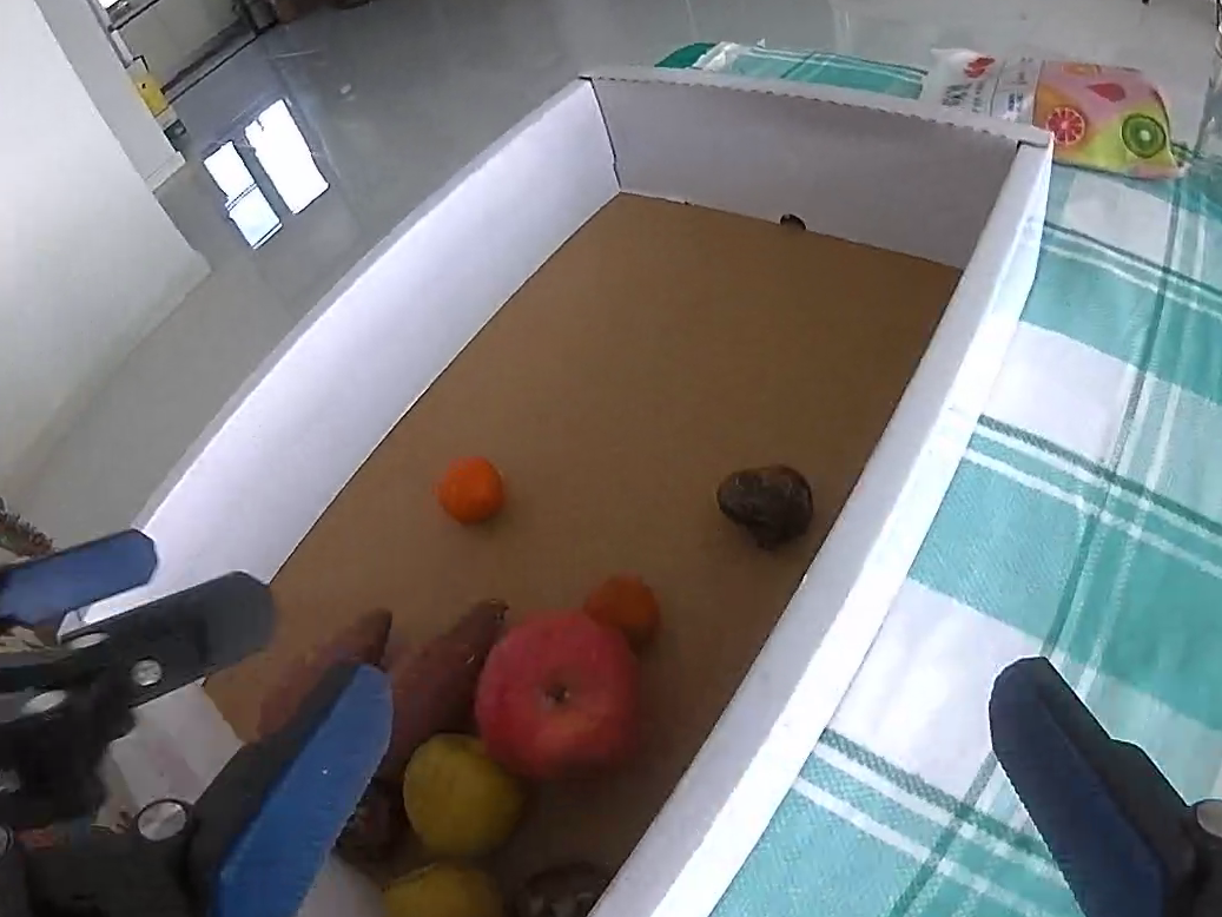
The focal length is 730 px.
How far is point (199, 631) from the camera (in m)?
0.13
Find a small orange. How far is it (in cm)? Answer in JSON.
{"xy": [626, 605], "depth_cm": 30.4}
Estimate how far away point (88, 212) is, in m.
1.29
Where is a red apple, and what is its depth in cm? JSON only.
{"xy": [554, 706], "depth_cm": 24.8}
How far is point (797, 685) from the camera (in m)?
0.19
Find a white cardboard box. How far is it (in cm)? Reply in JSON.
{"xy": [894, 175], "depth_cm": 37.3}
